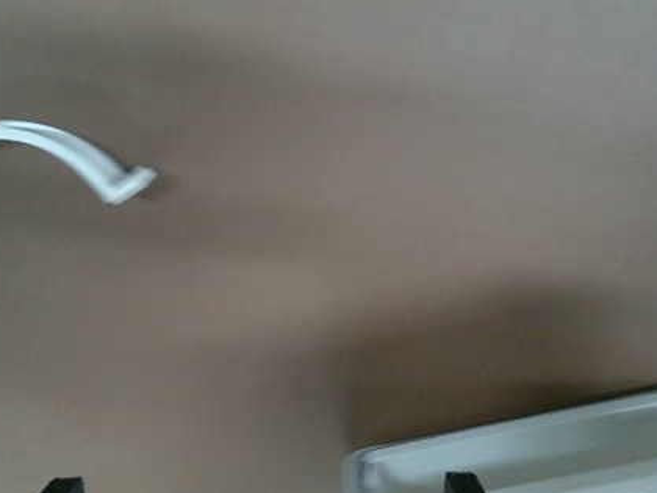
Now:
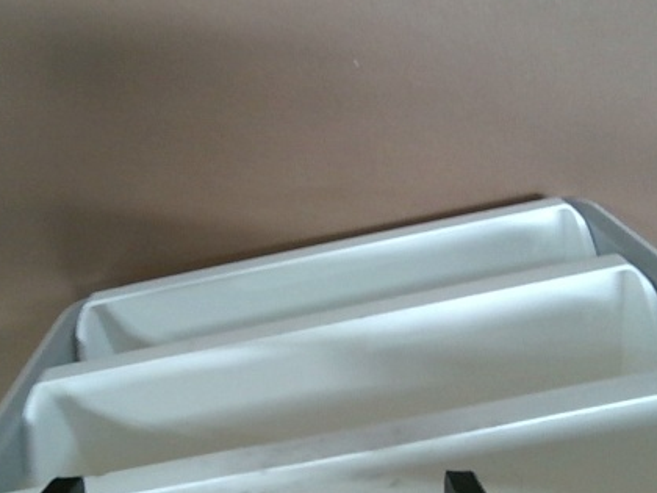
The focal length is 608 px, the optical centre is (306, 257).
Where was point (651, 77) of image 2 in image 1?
out of view
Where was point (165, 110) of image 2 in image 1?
[431, 336]
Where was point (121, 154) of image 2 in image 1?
[399, 362]
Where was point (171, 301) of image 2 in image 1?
[425, 455]
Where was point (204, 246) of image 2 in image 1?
[443, 415]
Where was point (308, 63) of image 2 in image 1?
[527, 308]
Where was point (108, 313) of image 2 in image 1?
[382, 463]
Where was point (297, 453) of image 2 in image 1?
out of view
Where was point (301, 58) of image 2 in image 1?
[522, 306]
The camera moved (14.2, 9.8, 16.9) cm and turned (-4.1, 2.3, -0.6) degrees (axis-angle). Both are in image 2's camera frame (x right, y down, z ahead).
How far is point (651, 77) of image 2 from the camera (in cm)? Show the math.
In image 1: out of view, so can't triangulate
Depth ≈ 29.1 cm
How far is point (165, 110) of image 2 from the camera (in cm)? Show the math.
In image 1: (431, 336)
Lens distortion: small
Corrected for the turn = (431, 336) rotated by (4.1, -2.3, 0.6) degrees = (404, 293)
Shift in x = 404 - 165 = 239 px
Pixels from centre = 404 - 306 = 98 px
Depth = (focal length · move right - pixels from centre · move ahead) / shift = (608 · 14.2 - 98 · 16.9) / 239 = (8633.6 - 1656.2) / 239 = 6977.4 / 239 = 29.2 cm
